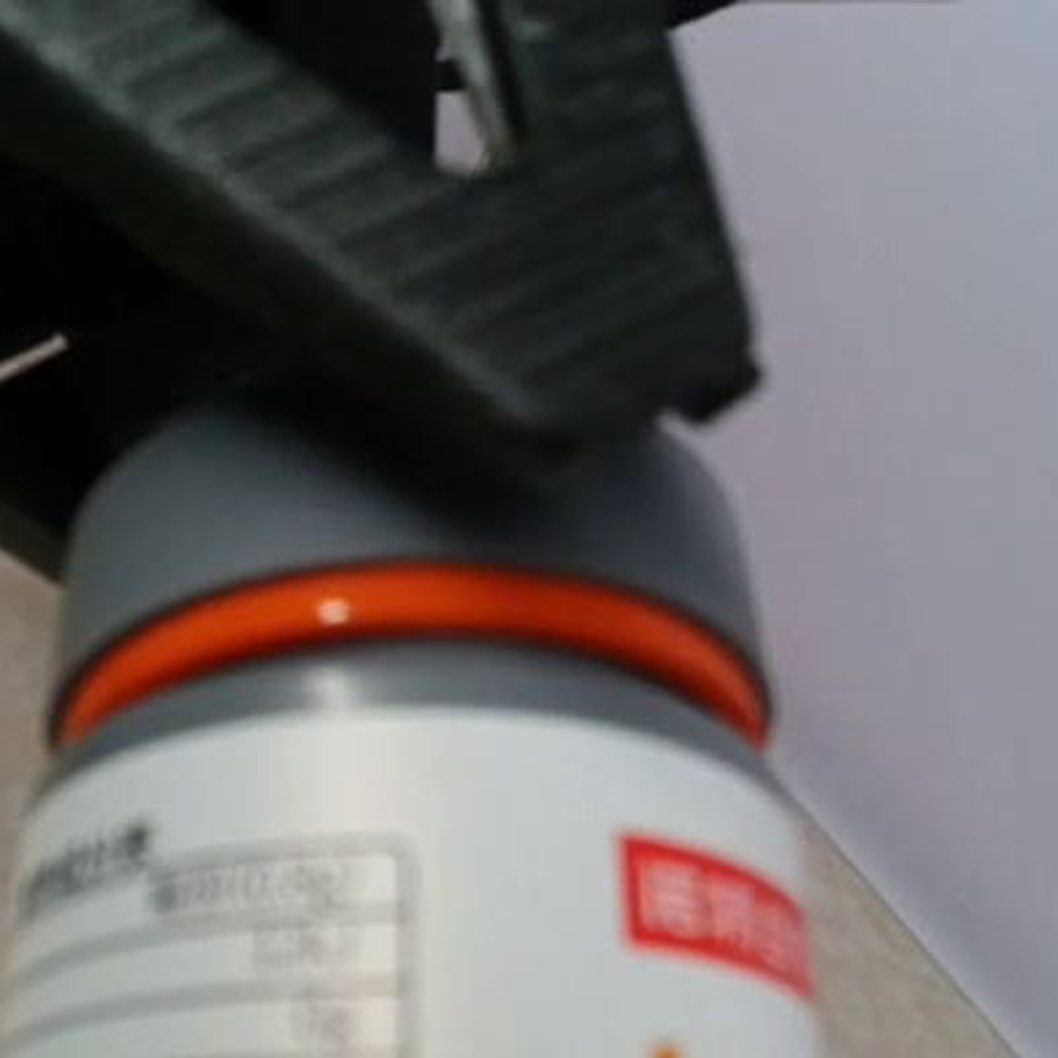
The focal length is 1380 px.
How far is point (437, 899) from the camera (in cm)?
6.4
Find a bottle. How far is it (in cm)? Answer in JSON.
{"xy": [407, 989], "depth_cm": 6.2}
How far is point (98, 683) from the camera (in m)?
0.08
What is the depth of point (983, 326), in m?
0.63
